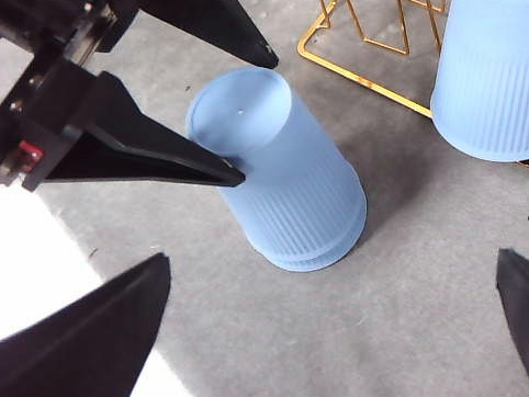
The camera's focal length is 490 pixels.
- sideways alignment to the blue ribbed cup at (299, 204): Left 1.9 cm.
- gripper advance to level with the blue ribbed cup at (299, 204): 13.3 cm.
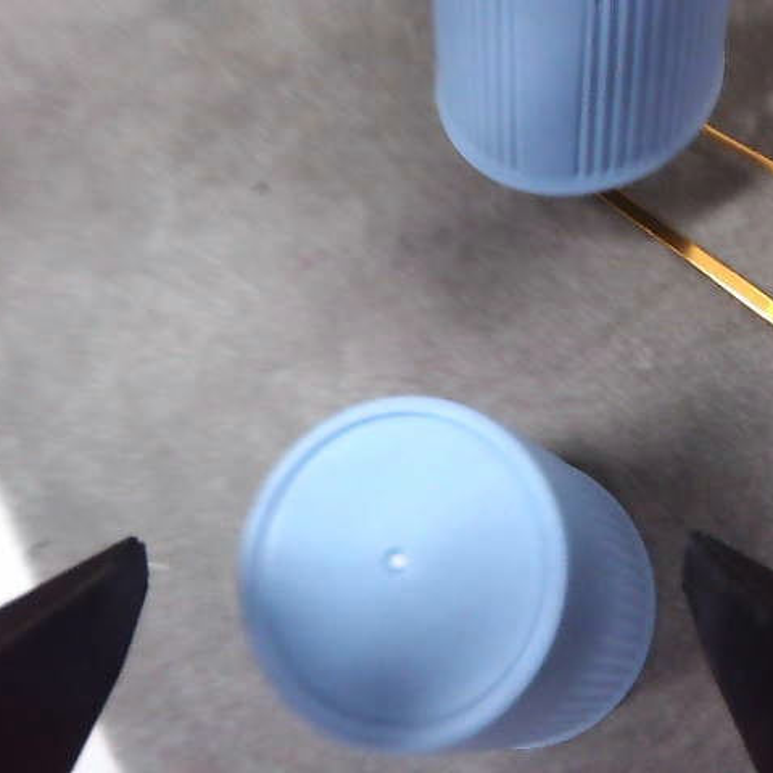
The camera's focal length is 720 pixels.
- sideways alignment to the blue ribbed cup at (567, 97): Right 3.5 cm.
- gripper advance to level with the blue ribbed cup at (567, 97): 8.0 cm.
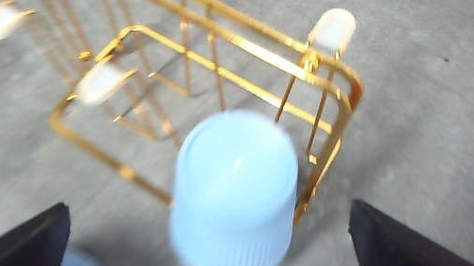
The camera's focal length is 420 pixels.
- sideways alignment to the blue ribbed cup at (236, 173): Right 1.1 cm.
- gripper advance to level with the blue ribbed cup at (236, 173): 6.5 cm.
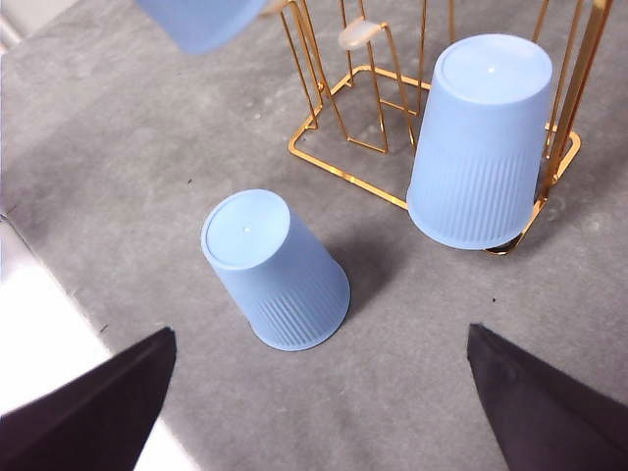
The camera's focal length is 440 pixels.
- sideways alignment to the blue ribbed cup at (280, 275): Left 2.5 cm.
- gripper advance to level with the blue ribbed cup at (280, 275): 12.7 cm.
